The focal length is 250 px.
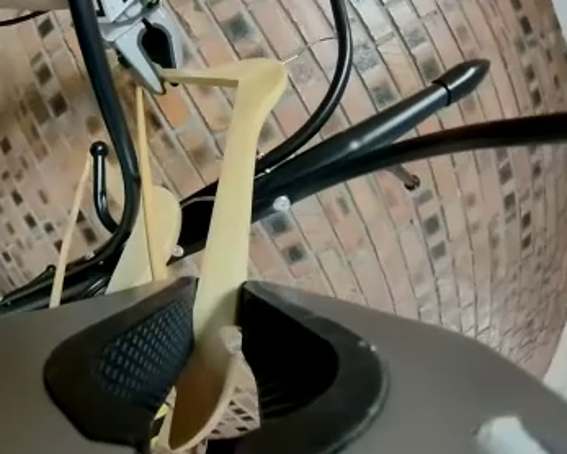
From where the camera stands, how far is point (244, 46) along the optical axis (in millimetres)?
363

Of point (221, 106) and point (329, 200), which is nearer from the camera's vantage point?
point (221, 106)

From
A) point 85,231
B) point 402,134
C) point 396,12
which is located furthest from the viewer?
point 85,231

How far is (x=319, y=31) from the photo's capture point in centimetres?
36.6

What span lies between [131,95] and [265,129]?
282mm

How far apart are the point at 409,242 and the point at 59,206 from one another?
0.848 m

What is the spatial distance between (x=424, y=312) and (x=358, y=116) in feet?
1.830

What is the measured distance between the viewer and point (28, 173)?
16.21 inches

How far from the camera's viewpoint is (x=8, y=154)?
14.95 inches

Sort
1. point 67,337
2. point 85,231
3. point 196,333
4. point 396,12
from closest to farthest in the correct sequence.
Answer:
point 67,337
point 196,333
point 396,12
point 85,231

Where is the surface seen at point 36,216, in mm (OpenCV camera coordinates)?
(-653, 15, 464)

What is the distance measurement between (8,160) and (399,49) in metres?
0.989

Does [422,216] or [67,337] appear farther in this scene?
[422,216]

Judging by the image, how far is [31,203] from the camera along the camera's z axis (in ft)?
1.467

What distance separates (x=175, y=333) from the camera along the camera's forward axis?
0.094 meters

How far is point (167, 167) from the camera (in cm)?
44.6

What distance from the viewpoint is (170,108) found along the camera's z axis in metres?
0.396

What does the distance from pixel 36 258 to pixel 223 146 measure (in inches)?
26.61

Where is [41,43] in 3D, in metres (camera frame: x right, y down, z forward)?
(-0.542, -0.397, 0.278)

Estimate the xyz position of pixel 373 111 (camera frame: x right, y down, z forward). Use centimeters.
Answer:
(18.1, -20.9, 44.1)

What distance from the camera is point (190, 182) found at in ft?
1.523

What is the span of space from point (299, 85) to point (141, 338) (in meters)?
0.452

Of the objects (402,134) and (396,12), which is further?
(396,12)
